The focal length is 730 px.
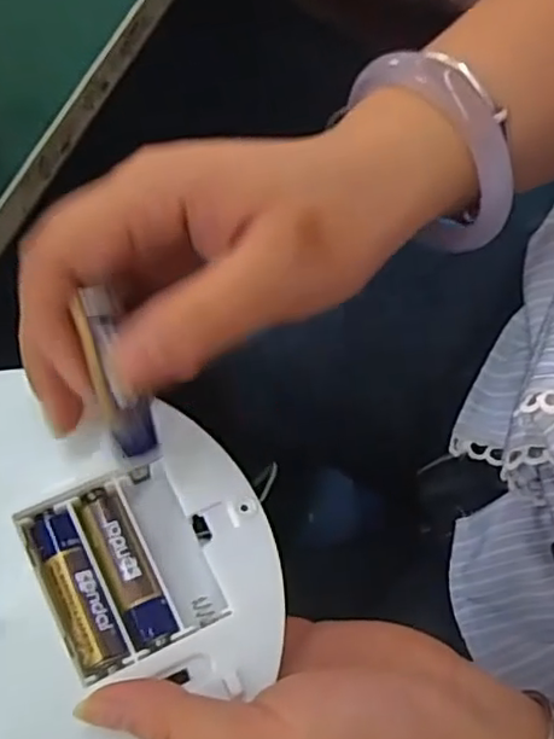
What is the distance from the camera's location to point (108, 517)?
9.03 inches

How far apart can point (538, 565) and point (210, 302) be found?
19.7 cm

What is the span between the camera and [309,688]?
0.194m

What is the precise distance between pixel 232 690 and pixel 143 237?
0.129 metres

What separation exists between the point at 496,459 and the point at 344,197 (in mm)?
158

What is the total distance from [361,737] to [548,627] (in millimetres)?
154

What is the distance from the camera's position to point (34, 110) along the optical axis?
1.112 feet

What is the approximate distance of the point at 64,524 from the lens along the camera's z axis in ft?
0.750

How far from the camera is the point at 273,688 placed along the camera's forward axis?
19.9cm

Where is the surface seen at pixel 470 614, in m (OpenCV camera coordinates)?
(0.087, 0.111, 0.313)

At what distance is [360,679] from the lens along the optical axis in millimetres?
196

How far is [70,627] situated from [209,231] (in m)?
0.122

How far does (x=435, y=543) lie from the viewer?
36.6 centimetres

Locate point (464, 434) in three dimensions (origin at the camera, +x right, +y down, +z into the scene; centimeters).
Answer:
(8.7, 3.2, 33.1)

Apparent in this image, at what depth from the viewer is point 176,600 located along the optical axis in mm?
225

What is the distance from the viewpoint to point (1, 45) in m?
0.349

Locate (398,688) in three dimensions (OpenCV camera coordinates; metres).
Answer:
(0.034, 0.090, 0.194)

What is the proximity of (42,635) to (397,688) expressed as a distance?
105mm
